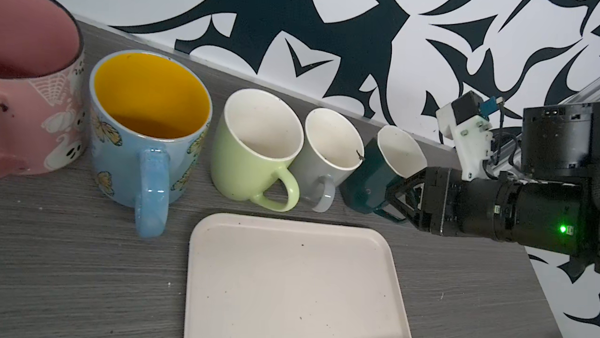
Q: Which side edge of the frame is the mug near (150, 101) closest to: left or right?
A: left
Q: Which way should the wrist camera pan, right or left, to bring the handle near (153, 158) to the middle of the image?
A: left
